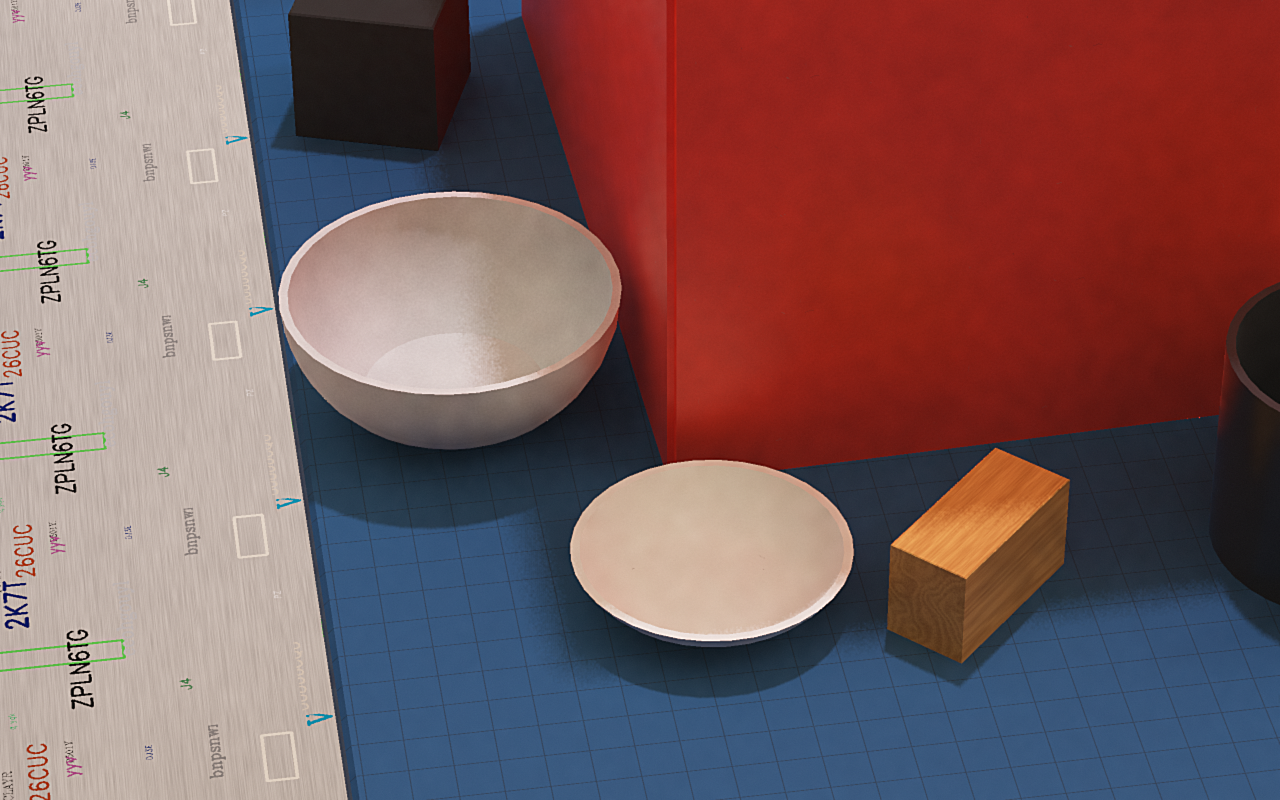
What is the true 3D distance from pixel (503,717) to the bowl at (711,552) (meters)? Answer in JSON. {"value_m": 0.10}
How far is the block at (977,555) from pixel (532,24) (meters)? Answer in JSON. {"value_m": 0.38}
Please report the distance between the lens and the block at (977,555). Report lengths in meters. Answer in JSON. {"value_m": 1.34}
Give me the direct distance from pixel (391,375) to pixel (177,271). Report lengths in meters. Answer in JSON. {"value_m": 1.33}
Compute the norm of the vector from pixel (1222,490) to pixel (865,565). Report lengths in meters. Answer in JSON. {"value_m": 0.12}
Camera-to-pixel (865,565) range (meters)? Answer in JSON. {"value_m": 1.40}
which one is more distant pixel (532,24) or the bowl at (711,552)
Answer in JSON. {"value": "pixel (532,24)"}
